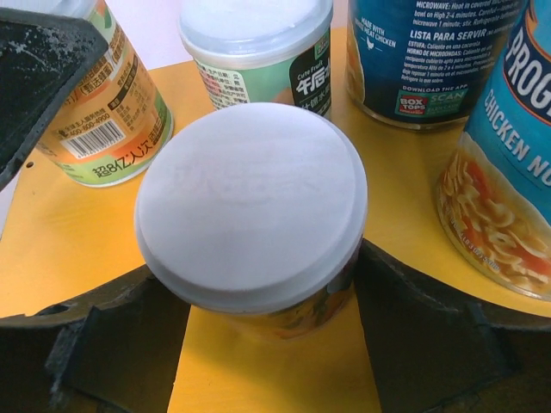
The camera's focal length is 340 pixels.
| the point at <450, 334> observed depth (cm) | 6.7 |
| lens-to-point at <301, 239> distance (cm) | 8.3 |
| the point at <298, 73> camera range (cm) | 14.6 |
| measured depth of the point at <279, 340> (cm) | 14.1 |
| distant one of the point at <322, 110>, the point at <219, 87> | point at <322, 110> |
